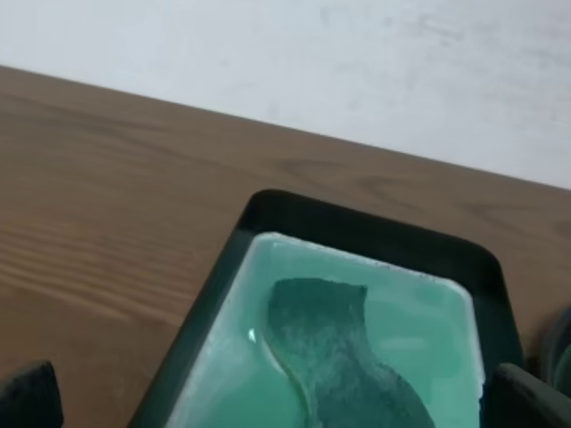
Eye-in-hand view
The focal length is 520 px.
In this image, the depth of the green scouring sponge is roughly 25.2 cm.
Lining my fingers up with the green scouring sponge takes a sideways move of 4.8 cm right.
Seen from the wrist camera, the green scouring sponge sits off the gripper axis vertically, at 13.4 cm down.
